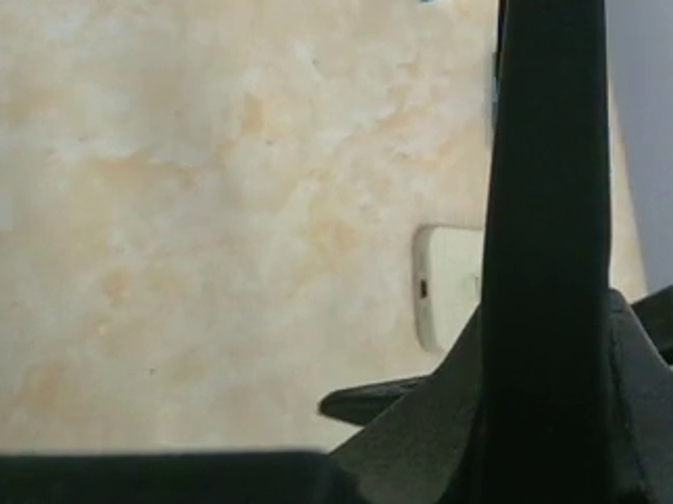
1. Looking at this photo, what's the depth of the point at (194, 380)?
42.3 centimetres
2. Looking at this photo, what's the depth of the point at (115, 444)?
39.4 centimetres
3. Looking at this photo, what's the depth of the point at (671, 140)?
80.1 centimetres
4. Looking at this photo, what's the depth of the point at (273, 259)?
46.2 centimetres
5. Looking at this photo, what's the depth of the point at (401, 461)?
8.2 centimetres
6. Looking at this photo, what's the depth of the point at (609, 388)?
9.2 centimetres
